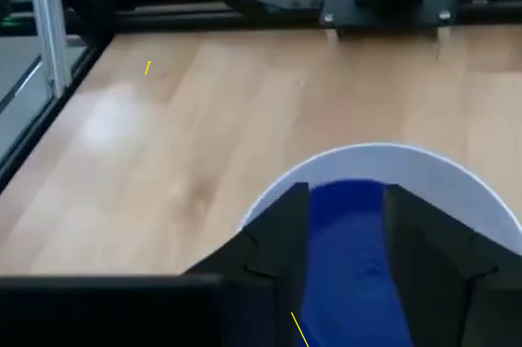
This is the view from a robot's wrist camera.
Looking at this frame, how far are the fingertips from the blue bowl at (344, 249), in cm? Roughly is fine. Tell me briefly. Estimated at 12 centimetres.
